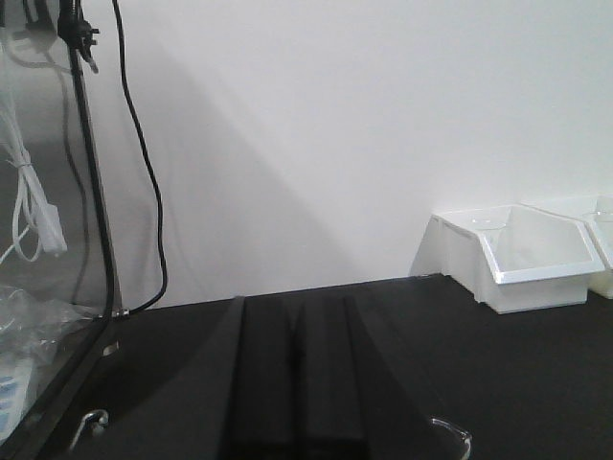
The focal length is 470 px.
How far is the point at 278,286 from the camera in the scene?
33.56 inches

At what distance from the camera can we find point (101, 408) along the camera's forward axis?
538 mm

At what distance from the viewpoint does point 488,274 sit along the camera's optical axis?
0.671m

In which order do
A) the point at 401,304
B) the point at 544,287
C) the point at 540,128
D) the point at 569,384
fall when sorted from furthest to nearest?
the point at 540,128, the point at 401,304, the point at 544,287, the point at 569,384

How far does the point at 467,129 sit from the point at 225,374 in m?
0.836

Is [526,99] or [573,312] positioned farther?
[526,99]

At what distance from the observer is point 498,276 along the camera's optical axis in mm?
640

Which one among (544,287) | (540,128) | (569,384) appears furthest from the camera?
(540,128)

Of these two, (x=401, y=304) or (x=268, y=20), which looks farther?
(x=268, y=20)

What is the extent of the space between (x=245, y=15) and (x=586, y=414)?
711 mm

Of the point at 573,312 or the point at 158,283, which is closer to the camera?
the point at 573,312

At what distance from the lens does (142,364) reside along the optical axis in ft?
2.086

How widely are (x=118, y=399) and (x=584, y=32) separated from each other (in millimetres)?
923

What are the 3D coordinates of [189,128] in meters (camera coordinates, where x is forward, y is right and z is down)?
(0.805, -0.180, -0.136)

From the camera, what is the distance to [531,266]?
767 mm

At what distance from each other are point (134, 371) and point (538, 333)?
0.520 meters

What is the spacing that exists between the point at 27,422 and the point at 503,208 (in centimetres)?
77.4

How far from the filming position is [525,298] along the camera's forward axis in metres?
0.661

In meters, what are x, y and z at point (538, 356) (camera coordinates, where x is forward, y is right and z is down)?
(0.546, 0.280, 0.171)

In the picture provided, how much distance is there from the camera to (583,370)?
510 mm

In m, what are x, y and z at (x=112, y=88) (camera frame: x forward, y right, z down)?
(0.788, -0.302, -0.199)

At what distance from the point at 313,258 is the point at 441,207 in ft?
0.813

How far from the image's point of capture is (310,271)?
2.800 feet
